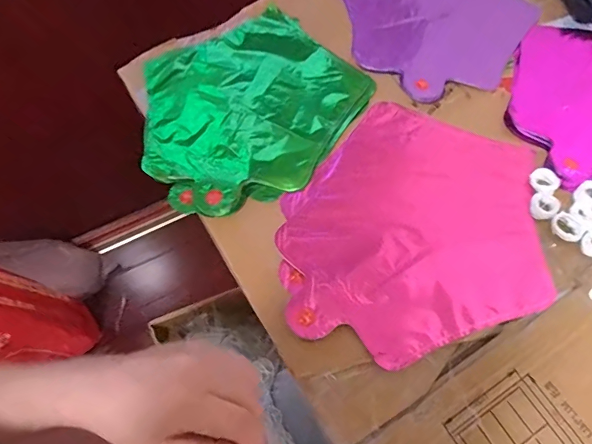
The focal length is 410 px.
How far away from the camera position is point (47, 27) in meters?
0.913

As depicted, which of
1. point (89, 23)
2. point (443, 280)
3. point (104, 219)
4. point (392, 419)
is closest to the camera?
point (392, 419)

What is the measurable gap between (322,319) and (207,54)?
1.150 feet

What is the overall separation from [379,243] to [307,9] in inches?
13.36

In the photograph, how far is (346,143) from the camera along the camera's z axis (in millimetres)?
431

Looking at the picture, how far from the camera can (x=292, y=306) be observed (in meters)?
0.338

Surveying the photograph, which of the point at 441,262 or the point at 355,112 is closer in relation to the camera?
the point at 441,262

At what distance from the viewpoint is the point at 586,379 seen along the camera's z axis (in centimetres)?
28.1

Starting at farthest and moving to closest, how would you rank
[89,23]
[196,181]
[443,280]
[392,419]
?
[89,23], [196,181], [443,280], [392,419]

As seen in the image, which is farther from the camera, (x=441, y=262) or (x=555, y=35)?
(x=555, y=35)

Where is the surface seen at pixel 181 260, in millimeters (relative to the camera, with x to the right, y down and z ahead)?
(-342, 128, 1341)

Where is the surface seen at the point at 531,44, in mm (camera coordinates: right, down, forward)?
(286, -214, 477)

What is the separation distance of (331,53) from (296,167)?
0.167 metres

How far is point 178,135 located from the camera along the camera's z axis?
1.492ft

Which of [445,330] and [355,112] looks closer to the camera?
[445,330]

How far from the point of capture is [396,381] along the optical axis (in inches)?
12.13

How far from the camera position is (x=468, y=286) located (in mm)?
329

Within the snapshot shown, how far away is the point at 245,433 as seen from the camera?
0.793 feet

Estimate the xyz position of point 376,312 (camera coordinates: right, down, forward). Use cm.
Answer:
(6.9, 7.6, 33.1)

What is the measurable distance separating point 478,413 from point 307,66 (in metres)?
0.401

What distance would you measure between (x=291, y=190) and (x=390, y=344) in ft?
0.577

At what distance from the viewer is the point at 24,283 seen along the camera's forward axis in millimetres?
1048

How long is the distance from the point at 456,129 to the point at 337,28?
0.200 meters
